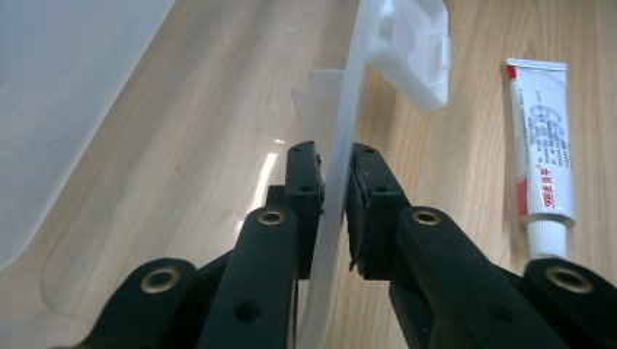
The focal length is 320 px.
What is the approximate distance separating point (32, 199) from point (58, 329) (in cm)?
9.3

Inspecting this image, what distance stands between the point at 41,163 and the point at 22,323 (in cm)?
10.8

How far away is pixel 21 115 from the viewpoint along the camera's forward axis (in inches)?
9.47

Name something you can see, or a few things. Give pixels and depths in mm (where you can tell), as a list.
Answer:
- tube [543,153]: 161 mm
- latch [411,50]

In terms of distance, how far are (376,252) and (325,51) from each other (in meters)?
0.197

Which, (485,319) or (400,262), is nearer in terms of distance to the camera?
(485,319)

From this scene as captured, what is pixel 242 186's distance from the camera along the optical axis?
0.197 meters

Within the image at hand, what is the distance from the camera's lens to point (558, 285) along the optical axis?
5.7 cm

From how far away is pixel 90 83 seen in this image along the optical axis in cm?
25.5

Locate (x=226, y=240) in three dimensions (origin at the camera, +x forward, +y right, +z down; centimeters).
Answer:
(18.2, -4.7, 3.8)

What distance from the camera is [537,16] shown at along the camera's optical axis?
231mm

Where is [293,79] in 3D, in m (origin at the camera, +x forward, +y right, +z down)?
(0.234, -0.012, -0.071)

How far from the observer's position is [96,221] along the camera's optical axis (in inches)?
7.82

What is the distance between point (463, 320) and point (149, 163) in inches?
8.42

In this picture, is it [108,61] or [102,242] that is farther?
[108,61]

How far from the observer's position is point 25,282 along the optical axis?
0.187 m

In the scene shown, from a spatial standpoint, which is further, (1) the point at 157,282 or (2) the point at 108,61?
(2) the point at 108,61

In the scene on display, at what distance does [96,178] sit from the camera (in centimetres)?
21.4
